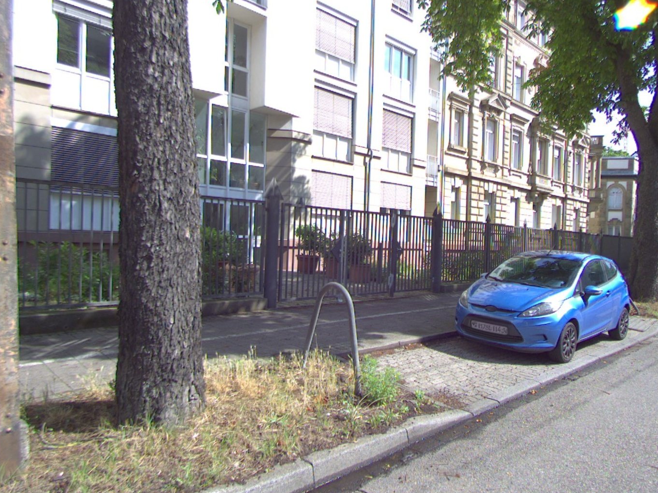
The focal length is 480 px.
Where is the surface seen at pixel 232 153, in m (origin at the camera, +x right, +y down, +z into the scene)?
(-3.86, -3.60, 19.42)

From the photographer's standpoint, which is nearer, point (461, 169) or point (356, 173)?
point (356, 173)

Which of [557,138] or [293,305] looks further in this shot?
[557,138]

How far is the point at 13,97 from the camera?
8.62ft

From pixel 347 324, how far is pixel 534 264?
3712 mm

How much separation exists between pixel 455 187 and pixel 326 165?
8919mm

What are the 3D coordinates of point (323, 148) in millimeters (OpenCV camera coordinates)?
(-187, -3520, 17889)

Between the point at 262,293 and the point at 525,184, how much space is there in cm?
2361

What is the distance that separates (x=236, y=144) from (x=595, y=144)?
28737 mm

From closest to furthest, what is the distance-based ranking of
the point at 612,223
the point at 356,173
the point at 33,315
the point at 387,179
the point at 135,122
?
the point at 135,122, the point at 33,315, the point at 356,173, the point at 387,179, the point at 612,223

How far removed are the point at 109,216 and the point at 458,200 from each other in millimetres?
16772

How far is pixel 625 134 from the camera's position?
11.3 m

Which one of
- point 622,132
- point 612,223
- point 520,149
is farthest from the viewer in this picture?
point 612,223

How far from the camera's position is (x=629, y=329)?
822 cm

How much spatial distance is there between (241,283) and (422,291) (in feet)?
17.9

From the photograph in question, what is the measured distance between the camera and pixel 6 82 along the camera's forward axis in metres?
2.58

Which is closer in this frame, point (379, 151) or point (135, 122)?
point (135, 122)

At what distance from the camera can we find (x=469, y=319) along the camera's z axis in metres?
6.87

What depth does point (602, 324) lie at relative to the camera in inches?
279

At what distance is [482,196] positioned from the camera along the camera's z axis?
2491 centimetres

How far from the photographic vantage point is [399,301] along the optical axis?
34.6 feet

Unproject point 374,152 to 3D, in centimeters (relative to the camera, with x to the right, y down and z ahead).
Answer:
(183, -366, 1937)

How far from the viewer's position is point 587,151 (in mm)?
34737
